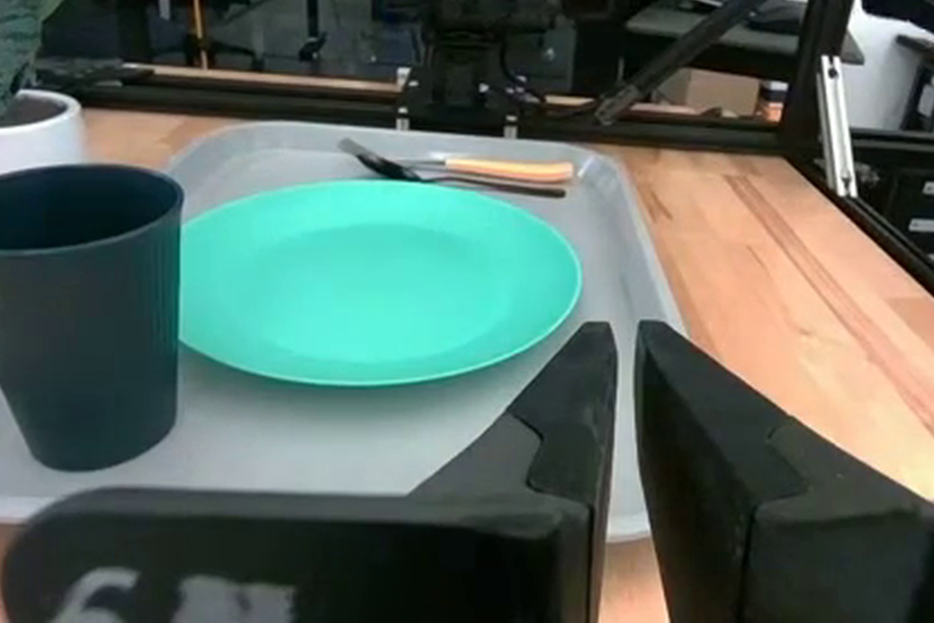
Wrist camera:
Going 3.1 in along the direction the fingers point: short of the cup at (x=75, y=221) still? Write 1 for yes and 0 for no. 1
State whether the cup at (x=75, y=221) appears left or right of the gripper. Reply in plain English. Left for the cup at (x=75, y=221).
